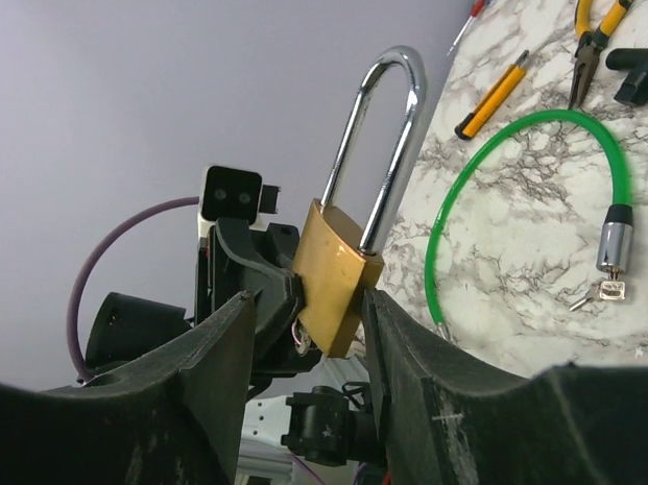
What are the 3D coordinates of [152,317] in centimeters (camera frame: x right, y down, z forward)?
(-12.5, 5.5, 29.8)

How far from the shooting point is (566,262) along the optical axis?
1.289ft

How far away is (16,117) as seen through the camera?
627 mm

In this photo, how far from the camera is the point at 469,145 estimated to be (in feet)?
2.01

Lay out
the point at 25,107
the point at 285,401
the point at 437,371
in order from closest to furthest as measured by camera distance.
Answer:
the point at 437,371
the point at 285,401
the point at 25,107

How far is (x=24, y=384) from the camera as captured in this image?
2.250 ft

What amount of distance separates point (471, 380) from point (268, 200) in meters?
0.27

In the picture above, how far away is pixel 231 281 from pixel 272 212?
9.4 cm

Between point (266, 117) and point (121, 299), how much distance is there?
510 millimetres

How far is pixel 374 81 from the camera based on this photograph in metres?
0.15

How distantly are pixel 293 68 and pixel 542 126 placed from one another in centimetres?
43.5

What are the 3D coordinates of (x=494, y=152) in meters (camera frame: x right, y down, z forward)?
(0.230, -0.121, 0.550)

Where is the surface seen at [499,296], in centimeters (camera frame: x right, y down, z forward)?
(19.9, 6.2, 45.9)

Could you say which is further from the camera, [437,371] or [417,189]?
[417,189]

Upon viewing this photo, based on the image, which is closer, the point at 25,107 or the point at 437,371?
the point at 437,371

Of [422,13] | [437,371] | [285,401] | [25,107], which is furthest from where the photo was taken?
[422,13]

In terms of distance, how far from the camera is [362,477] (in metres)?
0.59

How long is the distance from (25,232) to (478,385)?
773 millimetres

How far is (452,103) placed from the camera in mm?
700

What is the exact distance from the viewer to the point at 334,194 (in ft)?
0.58

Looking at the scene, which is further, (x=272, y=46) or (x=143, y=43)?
(x=272, y=46)

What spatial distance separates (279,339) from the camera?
0.20 metres

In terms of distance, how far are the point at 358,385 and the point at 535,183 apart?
409 mm
